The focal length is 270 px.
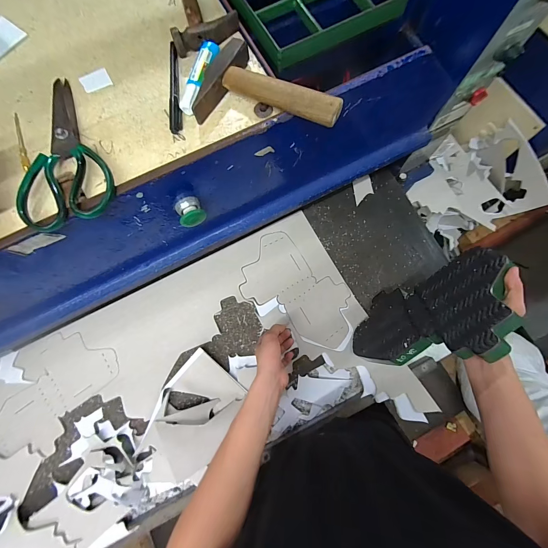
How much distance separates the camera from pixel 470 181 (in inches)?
43.61

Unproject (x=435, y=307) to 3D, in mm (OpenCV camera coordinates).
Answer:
(262, 55, 445)

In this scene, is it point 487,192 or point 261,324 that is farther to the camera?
point 487,192

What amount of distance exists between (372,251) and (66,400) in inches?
28.75

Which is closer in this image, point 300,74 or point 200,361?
point 300,74

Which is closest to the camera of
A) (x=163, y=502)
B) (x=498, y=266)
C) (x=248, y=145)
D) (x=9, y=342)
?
(x=248, y=145)

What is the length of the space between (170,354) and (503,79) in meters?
1.308

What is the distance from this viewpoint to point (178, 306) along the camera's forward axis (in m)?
0.610

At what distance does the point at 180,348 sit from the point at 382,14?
65.5 centimetres

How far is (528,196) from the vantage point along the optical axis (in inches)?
39.25

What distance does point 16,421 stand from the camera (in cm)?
55.6

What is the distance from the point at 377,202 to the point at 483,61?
11.61 inches

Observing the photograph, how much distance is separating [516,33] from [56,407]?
1.021 m

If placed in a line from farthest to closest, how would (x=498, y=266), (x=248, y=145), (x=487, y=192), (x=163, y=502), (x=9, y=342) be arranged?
(x=487, y=192) > (x=163, y=502) > (x=9, y=342) > (x=498, y=266) > (x=248, y=145)

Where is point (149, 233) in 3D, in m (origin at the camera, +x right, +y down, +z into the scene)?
(-0.190, -0.062, 0.417)

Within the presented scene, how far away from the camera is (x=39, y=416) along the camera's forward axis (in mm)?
553

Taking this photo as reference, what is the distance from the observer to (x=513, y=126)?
92.3cm

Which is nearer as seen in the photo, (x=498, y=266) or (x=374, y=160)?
(x=498, y=266)

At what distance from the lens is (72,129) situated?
337 millimetres

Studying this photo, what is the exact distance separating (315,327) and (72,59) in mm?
592

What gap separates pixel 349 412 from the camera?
55.6 cm

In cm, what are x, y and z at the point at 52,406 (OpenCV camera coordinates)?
(-45.3, 27.2, 56.0)

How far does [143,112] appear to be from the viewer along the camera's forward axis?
349mm
